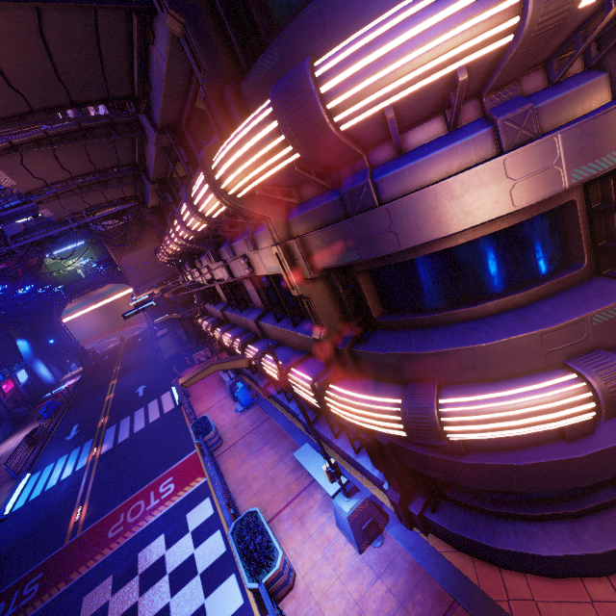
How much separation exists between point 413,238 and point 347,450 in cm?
810

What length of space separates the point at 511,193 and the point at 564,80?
1.74 m

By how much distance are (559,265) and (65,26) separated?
9262mm

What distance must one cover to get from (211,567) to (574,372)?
10833mm

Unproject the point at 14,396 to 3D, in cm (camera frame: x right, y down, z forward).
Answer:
(-3771, 1133, 3962)

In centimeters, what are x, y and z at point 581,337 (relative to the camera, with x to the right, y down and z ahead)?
(372, 40, 418)

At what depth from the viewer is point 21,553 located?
13.7 meters

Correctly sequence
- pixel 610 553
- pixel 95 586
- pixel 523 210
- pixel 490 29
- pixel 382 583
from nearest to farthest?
pixel 490 29
pixel 523 210
pixel 610 553
pixel 382 583
pixel 95 586

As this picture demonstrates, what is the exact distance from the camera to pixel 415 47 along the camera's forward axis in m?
2.90

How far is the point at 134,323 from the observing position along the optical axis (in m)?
76.4

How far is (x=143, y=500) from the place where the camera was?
1352cm

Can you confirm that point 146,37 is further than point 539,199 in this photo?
Yes

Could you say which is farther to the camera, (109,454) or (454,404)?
(109,454)

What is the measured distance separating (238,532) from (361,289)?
8132 millimetres

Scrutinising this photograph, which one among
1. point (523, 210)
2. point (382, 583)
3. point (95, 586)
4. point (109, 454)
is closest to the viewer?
point (523, 210)

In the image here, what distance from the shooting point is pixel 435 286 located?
16.5 feet

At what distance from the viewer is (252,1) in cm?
439

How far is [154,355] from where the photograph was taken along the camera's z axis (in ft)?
125

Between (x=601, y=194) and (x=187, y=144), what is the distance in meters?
9.42

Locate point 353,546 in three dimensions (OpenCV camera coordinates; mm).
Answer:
(1172, 6109, 7898)

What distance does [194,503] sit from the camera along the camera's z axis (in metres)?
12.0

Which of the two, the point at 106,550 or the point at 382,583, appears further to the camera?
the point at 106,550

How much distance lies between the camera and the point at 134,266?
29312mm
